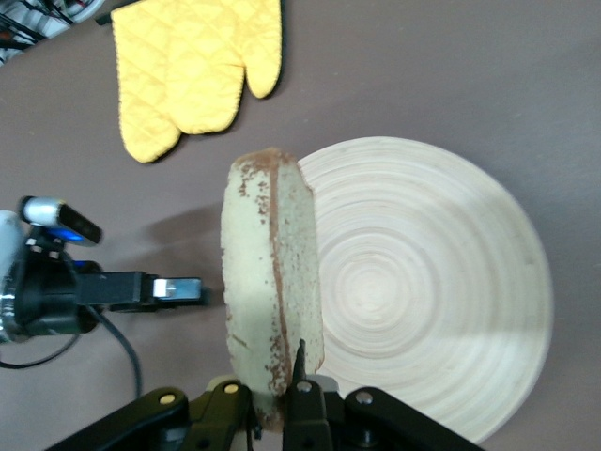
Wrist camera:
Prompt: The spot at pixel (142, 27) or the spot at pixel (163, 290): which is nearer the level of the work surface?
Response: The spot at pixel (142, 27)

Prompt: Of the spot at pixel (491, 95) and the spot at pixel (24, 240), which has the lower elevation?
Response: The spot at pixel (491, 95)

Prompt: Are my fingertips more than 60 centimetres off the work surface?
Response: No

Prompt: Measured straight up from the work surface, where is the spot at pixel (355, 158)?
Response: 3.5 centimetres

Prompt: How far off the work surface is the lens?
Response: 38.9 centimetres

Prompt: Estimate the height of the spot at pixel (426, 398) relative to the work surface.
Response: 2.1 centimetres

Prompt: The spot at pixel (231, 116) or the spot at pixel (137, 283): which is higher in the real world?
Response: The spot at pixel (137, 283)

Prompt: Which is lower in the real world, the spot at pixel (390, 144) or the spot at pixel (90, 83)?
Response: The spot at pixel (90, 83)

